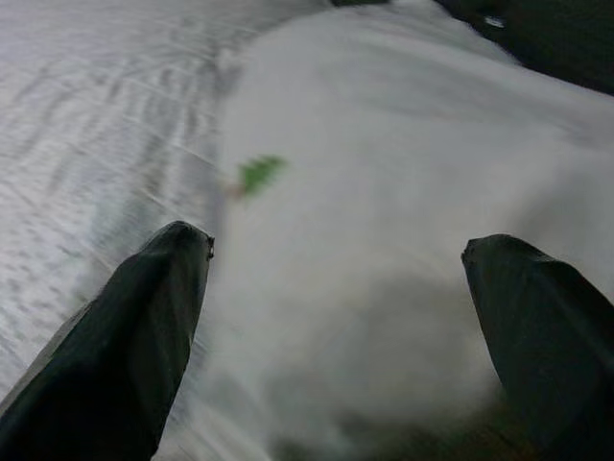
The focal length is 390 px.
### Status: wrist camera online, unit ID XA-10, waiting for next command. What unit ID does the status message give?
The unit ID given is XA-10.

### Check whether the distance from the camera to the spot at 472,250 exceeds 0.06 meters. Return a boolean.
true

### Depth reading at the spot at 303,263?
0.224 meters

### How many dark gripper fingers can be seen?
There are two dark gripper fingers in view.

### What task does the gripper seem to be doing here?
It seems to be reaching toward some pale fabric with its fingers open, though the exact task isn't clear.

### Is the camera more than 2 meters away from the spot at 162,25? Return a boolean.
false

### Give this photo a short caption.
Open gripper over pale, rumpled fabric

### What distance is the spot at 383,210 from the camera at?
0.219 meters

